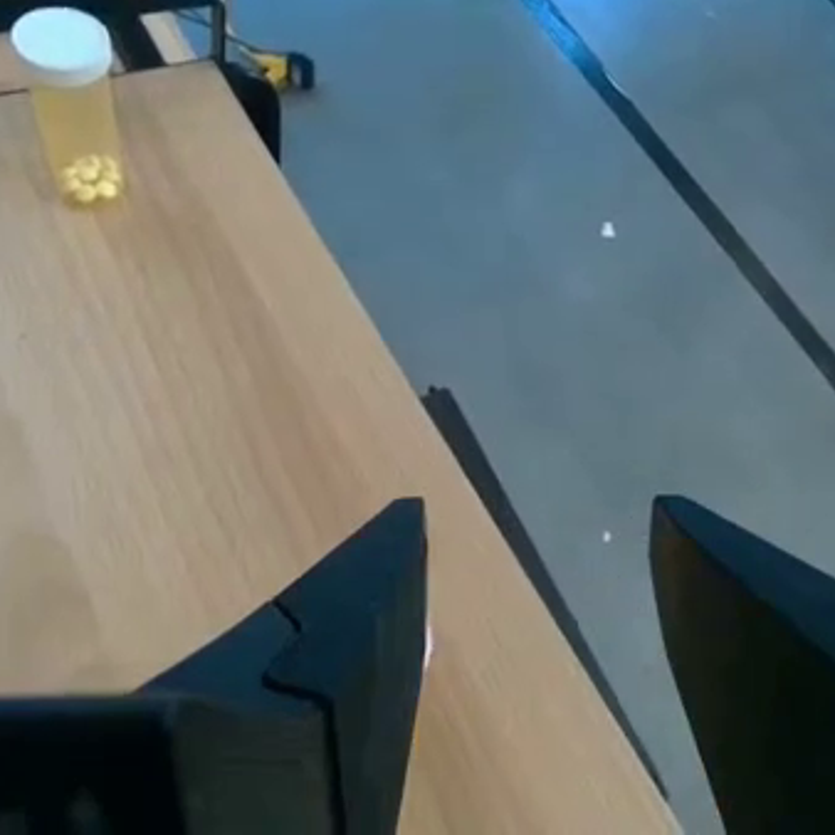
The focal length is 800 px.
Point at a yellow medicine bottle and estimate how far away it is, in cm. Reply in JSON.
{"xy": [60, 40], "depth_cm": 23.3}
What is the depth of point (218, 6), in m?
0.308
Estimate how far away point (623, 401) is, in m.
1.547
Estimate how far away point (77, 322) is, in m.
0.256
